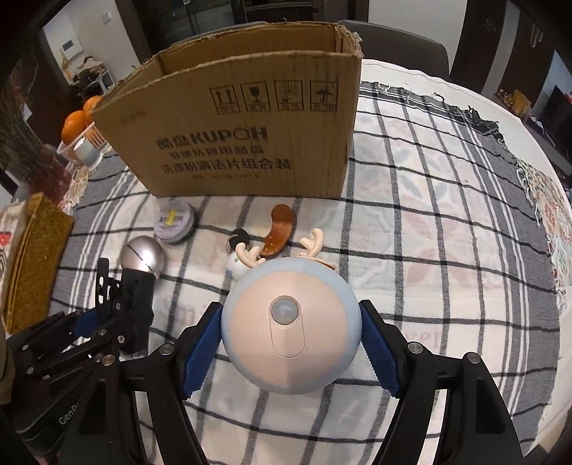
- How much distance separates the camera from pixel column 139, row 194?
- 10 inches
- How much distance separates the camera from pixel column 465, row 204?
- 8 inches
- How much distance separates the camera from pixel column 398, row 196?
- 9 inches
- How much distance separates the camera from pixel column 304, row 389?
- 3 inches
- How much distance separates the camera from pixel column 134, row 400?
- 2 inches
